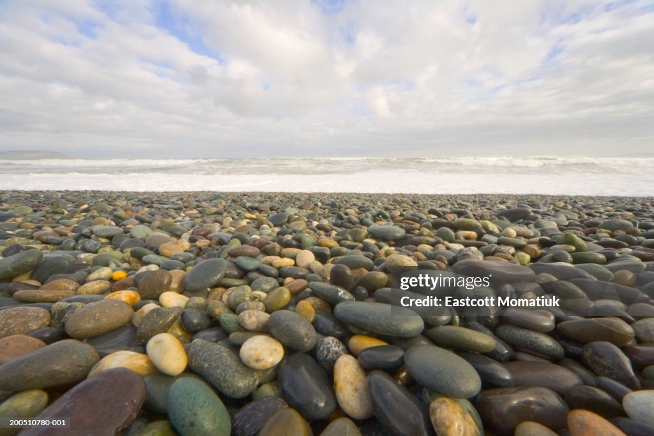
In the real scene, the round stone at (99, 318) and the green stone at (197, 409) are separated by 6.5 inches, point to point.
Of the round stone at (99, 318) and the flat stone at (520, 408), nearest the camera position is the flat stone.
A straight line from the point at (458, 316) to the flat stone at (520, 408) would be 4.3 inches long.
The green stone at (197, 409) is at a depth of 10.2 inches.
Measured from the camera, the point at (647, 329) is 13.0 inches away.
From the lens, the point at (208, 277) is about 17.3 inches away.
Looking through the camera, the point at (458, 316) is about 14.5 inches away.
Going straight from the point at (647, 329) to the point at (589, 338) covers 2.6 inches.
